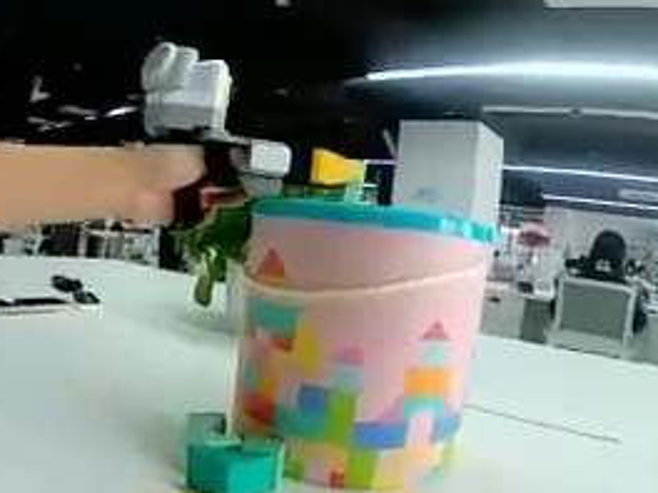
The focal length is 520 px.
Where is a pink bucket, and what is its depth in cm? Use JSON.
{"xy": [362, 309], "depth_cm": 34.7}
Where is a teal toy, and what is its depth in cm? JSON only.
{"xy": [230, 469], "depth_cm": 31.6}
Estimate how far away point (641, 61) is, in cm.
305.5
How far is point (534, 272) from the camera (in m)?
4.854
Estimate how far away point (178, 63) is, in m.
0.396
